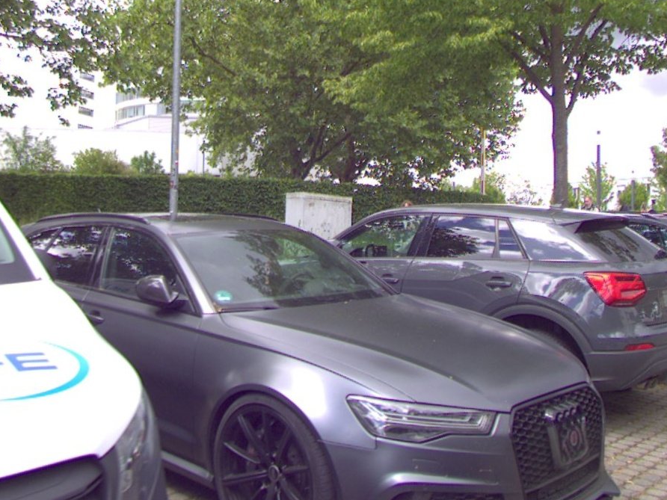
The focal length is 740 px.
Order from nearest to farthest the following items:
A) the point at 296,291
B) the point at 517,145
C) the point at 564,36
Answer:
the point at 296,291 → the point at 564,36 → the point at 517,145

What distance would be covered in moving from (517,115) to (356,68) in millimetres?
26499

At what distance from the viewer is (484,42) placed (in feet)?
29.2

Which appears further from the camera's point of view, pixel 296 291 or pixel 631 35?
pixel 631 35

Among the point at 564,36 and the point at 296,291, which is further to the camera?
the point at 564,36

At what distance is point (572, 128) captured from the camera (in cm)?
908

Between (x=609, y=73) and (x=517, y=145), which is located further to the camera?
(x=517, y=145)

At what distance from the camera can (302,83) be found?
68.9ft

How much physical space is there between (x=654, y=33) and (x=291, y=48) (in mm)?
11838

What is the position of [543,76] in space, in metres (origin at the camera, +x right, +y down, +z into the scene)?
(2.71, -2.20, 10.04)

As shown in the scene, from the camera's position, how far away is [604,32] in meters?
9.81

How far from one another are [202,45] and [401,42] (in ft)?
53.5

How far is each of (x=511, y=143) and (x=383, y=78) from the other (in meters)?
27.0

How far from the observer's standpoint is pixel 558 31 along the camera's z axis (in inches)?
354

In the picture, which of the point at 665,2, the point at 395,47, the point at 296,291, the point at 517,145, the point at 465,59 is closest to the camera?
the point at 296,291

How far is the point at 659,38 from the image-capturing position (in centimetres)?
937

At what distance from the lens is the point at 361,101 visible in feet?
32.0

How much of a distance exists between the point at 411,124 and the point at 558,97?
1178 centimetres

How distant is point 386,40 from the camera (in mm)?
8230

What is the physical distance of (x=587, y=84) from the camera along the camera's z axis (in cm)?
1023

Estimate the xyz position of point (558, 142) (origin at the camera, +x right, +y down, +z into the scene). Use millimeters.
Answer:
(2593, -1218, 9022)

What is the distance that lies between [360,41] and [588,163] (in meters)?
59.9

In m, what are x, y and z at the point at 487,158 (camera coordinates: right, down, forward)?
(6.81, -3.99, 34.42)
